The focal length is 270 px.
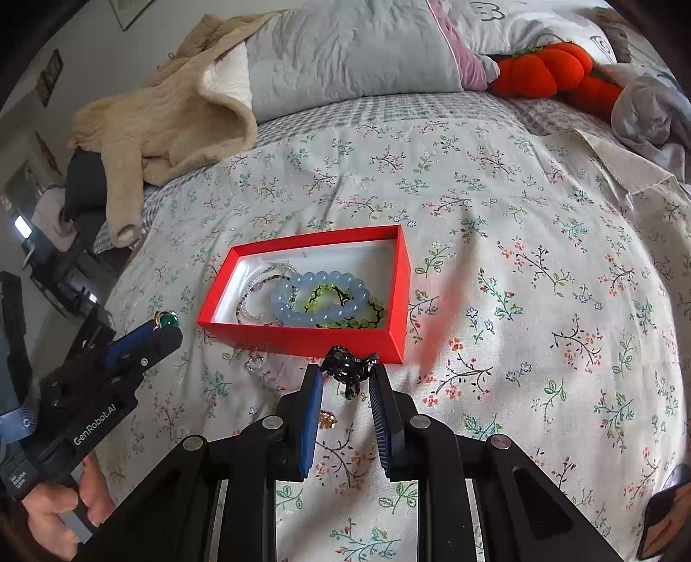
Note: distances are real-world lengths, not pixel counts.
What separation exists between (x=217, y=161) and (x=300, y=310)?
480 mm

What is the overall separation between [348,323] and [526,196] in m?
0.29

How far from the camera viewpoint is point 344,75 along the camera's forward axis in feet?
1.59

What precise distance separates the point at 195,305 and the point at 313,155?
30.9 centimetres

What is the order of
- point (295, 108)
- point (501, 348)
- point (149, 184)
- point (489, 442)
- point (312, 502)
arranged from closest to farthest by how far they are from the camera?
1. point (489, 442)
2. point (312, 502)
3. point (501, 348)
4. point (295, 108)
5. point (149, 184)

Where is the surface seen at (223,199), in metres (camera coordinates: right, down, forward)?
(-0.257, -0.219, 0.485)

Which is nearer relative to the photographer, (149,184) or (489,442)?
(489,442)

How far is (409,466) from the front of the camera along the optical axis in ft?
0.20

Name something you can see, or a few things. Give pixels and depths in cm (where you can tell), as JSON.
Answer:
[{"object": "small silver ring", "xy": [255, 361]}, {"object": "blue bead bracelet", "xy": [319, 302]}, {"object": "gold earring", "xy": [326, 418], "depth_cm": 19.1}, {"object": "phone", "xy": [665, 519]}, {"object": "red box", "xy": [302, 337], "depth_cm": 18.8}]

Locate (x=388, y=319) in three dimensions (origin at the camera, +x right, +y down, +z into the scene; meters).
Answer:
(0.025, 0.009, 0.159)

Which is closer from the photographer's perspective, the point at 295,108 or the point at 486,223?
the point at 486,223

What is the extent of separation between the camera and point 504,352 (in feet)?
0.60

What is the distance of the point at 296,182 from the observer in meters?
0.41

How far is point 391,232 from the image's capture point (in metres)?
0.20

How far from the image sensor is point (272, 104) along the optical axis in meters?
0.58

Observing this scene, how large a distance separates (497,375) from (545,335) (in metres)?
0.06

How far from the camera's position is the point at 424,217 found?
0.903 ft

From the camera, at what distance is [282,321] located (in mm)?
206
